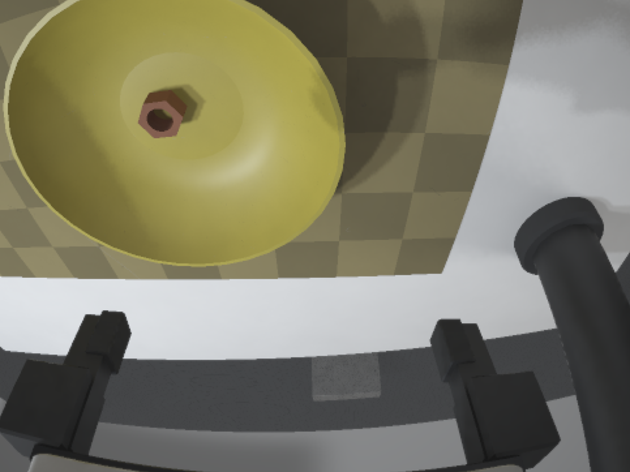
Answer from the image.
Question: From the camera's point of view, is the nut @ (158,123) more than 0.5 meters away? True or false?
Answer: False

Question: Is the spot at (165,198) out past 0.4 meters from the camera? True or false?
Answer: False

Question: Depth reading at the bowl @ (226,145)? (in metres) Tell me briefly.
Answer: Approximately 0.260 meters.

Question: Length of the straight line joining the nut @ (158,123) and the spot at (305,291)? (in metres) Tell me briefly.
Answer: Best guess: 0.225 meters.

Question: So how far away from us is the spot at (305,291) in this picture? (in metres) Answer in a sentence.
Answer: The depth is 0.402 meters.

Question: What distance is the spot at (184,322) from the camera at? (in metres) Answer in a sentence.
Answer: The spot at (184,322) sits about 0.448 meters away.

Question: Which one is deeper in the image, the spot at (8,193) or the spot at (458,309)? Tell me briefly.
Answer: The spot at (458,309).

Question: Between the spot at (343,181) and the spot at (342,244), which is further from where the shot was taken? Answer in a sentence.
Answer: I think the spot at (342,244).

